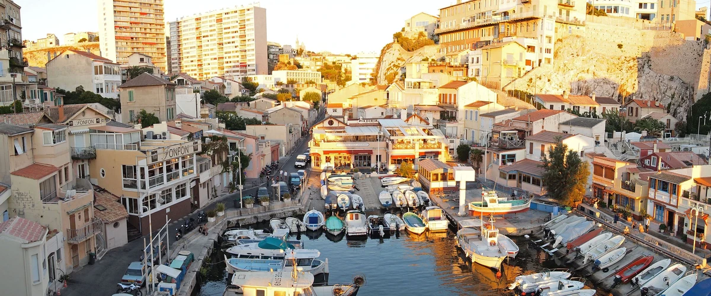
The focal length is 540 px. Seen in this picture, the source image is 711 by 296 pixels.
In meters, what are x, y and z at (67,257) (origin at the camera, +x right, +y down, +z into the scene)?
(-11.57, 4.39, 21.62)

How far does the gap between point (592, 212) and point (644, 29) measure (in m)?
55.3

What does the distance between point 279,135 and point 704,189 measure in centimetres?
3773

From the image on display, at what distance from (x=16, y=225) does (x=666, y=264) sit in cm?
2548

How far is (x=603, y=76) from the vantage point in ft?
230

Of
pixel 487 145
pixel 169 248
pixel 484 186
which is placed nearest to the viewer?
pixel 169 248

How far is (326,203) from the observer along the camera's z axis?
36.0m

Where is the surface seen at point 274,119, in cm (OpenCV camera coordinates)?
(-947, -327, 6266)

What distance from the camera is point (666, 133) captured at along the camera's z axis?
5450 centimetres

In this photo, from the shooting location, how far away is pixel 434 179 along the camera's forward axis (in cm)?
3966

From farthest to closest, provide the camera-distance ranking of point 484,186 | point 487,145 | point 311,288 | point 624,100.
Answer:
point 624,100
point 487,145
point 484,186
point 311,288

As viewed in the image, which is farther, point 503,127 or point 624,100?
point 624,100

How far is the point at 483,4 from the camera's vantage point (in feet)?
260

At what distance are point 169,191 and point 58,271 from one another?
9328 mm

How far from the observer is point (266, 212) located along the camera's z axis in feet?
112

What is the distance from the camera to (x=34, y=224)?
66.0ft

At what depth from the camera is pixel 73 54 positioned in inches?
2040

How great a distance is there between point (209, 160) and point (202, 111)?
19.9 meters

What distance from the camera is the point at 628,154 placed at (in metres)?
39.1

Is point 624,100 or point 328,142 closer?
point 328,142

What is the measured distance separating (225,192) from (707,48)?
5489cm

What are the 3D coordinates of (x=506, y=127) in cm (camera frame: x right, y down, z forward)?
(1287, -174, 4581)
